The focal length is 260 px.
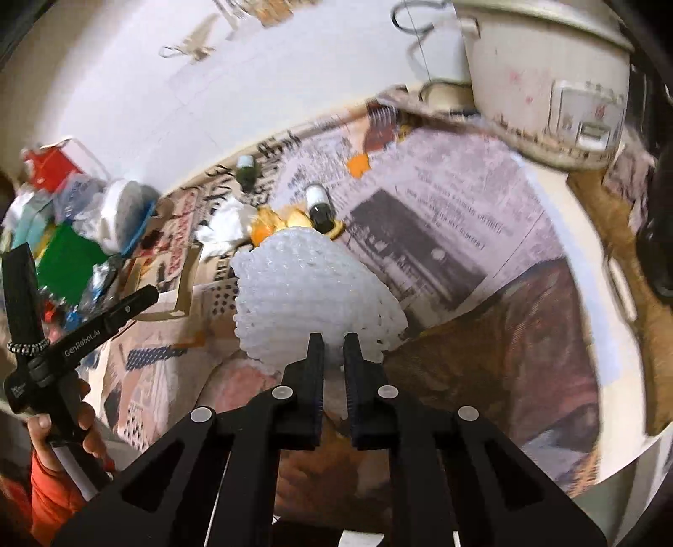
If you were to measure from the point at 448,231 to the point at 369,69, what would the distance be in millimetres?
313

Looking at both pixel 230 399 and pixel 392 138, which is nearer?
pixel 230 399

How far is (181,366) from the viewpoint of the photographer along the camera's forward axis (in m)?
0.289

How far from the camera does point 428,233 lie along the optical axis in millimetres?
241

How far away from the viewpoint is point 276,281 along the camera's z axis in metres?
0.131

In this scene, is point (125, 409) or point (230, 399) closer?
point (230, 399)

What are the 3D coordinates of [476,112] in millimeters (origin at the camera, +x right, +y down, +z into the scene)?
(205, -230, 261)

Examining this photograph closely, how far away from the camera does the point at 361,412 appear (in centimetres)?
7.0

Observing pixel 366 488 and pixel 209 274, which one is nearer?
pixel 366 488

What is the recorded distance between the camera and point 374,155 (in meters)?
0.336

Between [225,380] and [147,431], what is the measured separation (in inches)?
7.60

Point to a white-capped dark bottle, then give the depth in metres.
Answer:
[320,206], 0.287 metres

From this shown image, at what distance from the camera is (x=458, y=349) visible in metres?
0.180

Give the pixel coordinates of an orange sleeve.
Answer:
(46, 488)

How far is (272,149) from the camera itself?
0.441 metres

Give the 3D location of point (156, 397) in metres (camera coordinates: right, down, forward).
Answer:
(-0.248, 0.171, 0.283)

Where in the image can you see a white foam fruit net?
[311, 295]

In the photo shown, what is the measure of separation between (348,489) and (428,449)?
164 mm

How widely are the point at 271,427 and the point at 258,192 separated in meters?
0.406

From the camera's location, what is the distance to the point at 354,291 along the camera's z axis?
12.5 centimetres
